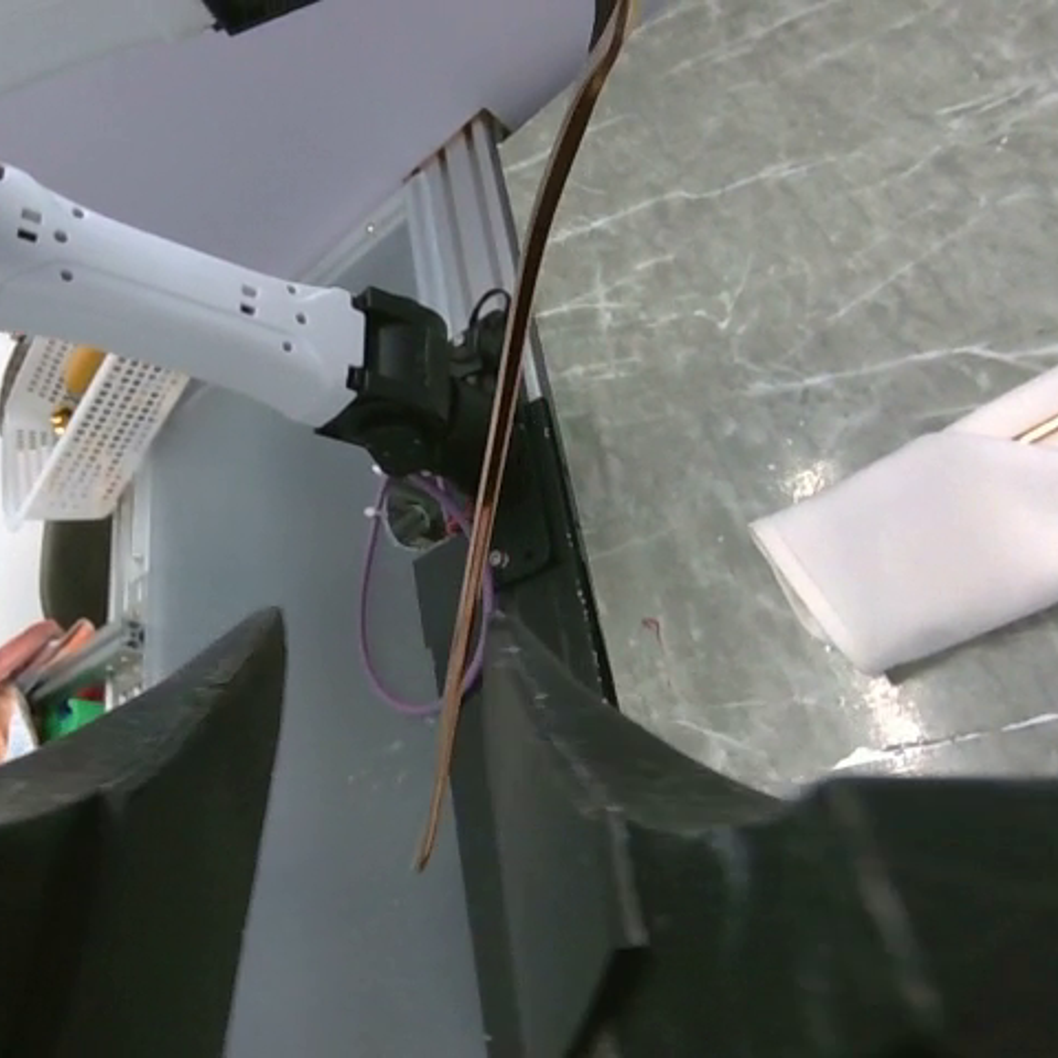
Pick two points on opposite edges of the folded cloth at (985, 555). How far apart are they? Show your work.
Physical size ≈ 8.3 cm
Edge pixels: (924, 437), (1020, 621)
Apparent size = √((1020 − 924)² + (621 − 437)²) = 208 px
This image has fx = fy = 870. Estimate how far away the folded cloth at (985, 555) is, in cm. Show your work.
Depth = focal length × physical size / apparent size = 870 × 8.3 / 208 = 34.7 cm
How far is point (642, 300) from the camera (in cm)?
53.4
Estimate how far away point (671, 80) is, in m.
0.56
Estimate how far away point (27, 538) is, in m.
1.30
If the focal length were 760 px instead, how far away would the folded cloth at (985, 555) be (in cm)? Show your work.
Depth = focal length × physical size / apparent size = 760 × 8.3 / 208 = 30.3 cm
